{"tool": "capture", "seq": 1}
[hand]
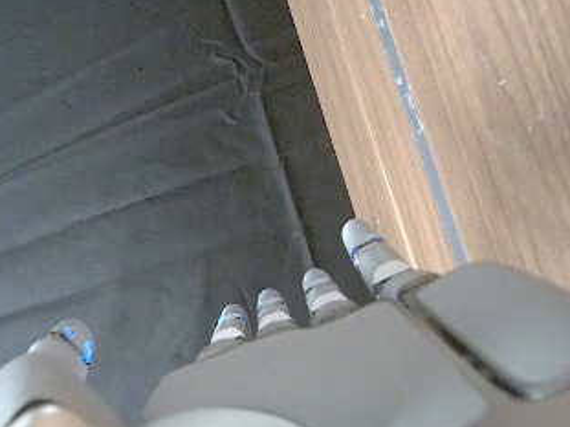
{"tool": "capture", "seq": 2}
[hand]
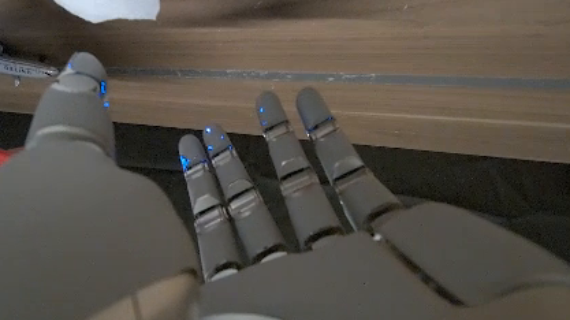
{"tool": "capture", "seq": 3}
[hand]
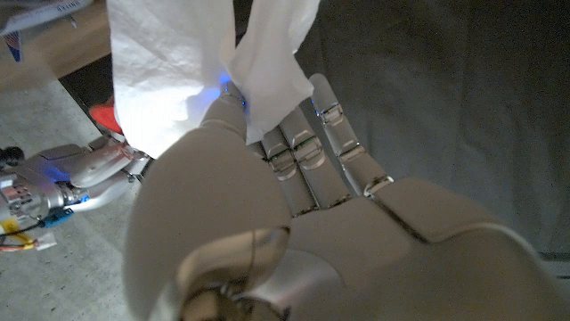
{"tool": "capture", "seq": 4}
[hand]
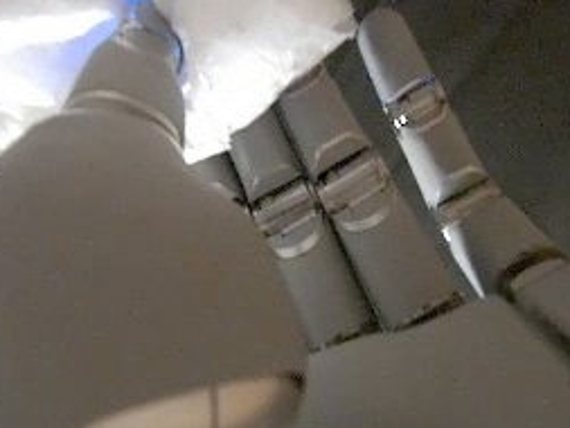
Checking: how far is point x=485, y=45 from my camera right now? 45.3 cm
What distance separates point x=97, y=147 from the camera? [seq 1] 53.1 cm
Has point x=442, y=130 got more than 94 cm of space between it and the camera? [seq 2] Nope
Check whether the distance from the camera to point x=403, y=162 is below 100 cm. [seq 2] Yep
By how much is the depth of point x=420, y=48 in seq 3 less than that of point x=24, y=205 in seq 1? 8.6 cm
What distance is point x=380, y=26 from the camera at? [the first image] 29.8 cm
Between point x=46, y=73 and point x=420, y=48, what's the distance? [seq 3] 98.7 cm
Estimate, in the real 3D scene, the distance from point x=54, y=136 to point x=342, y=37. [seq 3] 100.7 cm
